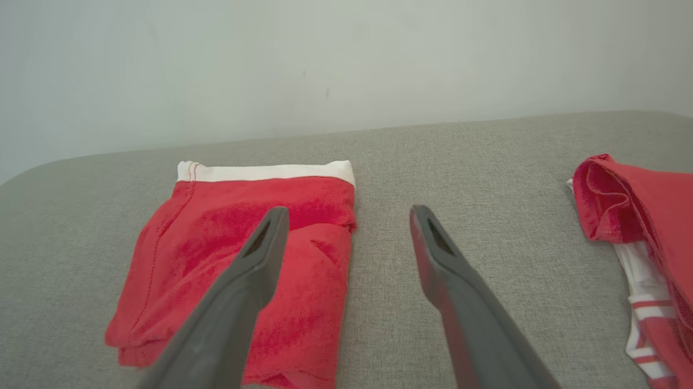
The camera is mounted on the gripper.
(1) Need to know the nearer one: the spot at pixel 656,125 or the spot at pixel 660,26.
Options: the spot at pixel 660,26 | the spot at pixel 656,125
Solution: the spot at pixel 656,125
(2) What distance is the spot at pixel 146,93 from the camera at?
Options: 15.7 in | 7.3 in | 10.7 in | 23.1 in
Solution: 23.1 in
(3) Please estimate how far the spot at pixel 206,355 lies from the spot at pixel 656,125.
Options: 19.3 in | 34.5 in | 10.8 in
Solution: 19.3 in
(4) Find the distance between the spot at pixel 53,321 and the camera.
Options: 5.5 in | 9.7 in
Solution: 9.7 in
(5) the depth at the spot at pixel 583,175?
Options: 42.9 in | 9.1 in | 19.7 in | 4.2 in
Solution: 9.1 in
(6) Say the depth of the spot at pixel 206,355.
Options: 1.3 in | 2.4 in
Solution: 2.4 in
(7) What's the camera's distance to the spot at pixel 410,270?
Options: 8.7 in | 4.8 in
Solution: 8.7 in
